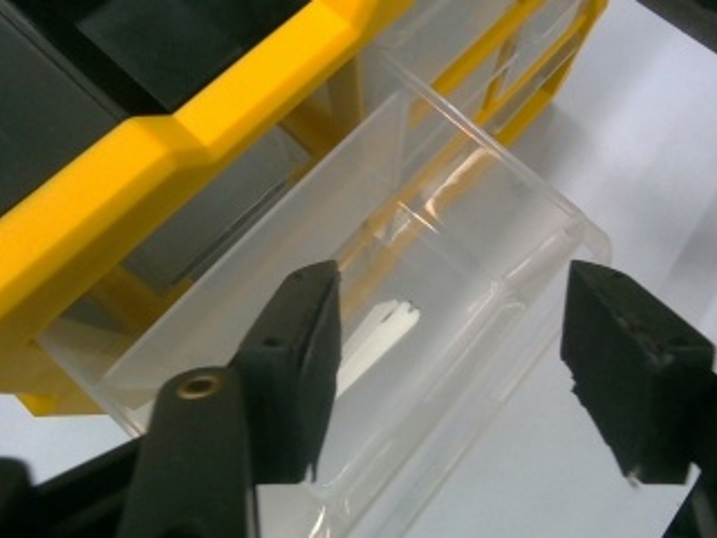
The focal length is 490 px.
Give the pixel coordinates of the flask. Not visible
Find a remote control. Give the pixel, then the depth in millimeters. Not visible
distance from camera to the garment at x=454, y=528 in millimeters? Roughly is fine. No garment in this image
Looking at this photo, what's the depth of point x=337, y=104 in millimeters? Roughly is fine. 196 mm
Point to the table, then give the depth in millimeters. x=646, y=135, 453 mm
